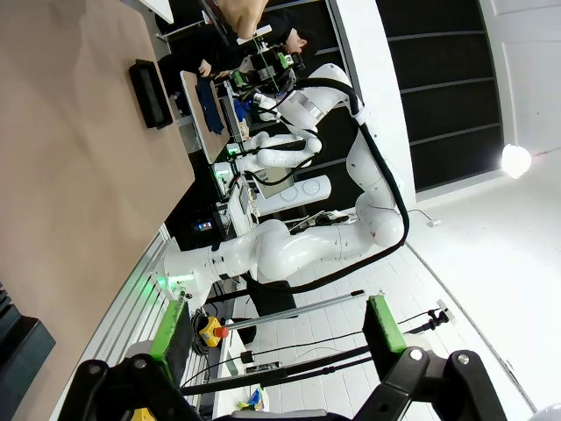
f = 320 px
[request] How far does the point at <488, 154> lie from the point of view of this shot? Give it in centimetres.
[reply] 506.1 cm
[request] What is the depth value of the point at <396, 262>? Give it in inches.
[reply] 154.5 in
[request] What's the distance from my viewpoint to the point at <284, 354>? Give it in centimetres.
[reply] 317.4 cm
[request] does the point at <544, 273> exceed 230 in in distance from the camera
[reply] no
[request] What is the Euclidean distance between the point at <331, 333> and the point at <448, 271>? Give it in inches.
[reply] 62.4 in
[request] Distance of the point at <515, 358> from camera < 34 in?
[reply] no
